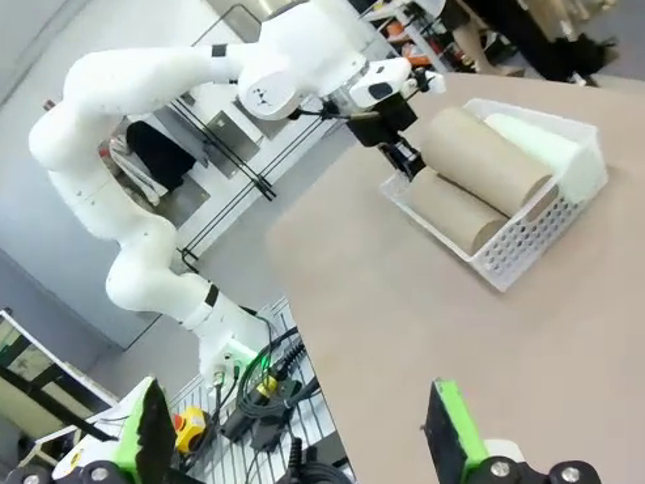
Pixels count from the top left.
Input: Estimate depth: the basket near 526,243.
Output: Roughly 0.48 metres from the viewpoint.
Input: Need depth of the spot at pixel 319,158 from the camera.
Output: It's roughly 3.87 metres from the lens.
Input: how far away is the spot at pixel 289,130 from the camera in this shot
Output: The camera is 4.10 metres from the spot at pixel 289,130.
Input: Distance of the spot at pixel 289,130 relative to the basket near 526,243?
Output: Around 3.79 metres.
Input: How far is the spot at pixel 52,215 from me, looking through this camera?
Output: Roughly 3.81 metres from the viewpoint.
